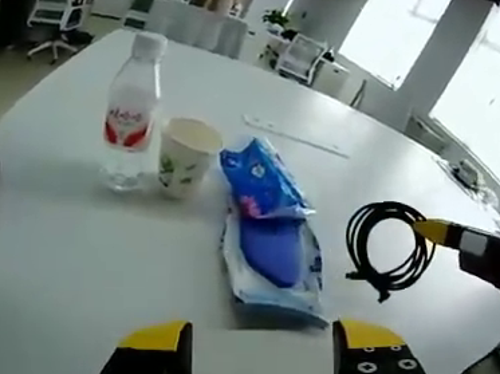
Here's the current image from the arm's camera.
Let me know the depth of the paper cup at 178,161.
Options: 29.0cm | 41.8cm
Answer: 29.0cm
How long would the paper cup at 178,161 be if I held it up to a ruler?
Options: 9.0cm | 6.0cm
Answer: 9.0cm
